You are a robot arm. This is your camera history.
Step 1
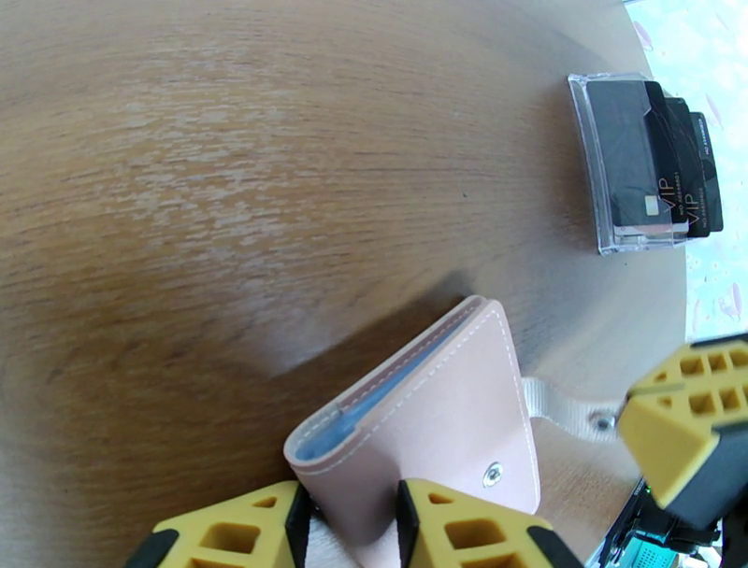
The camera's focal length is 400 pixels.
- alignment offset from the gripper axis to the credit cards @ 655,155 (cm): 15.6 to the right; 8.1 up
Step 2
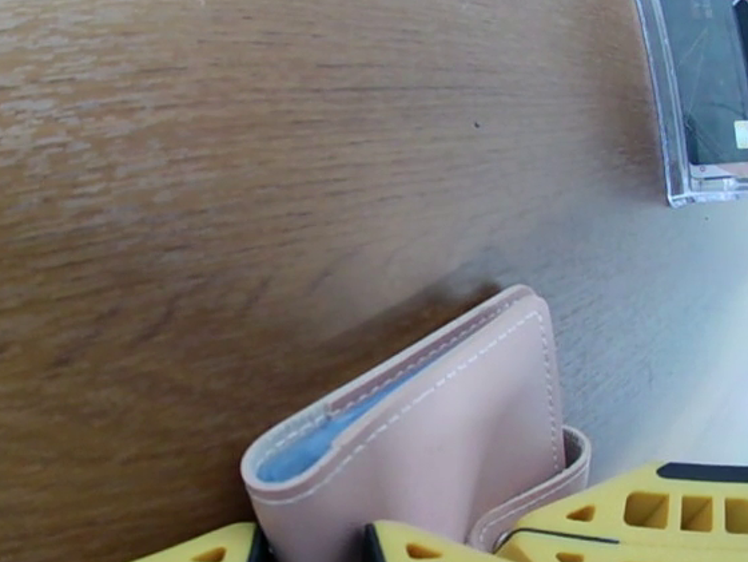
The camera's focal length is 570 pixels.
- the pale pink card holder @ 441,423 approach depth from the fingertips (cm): 1.4
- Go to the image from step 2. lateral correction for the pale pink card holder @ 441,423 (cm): 1.8 to the right
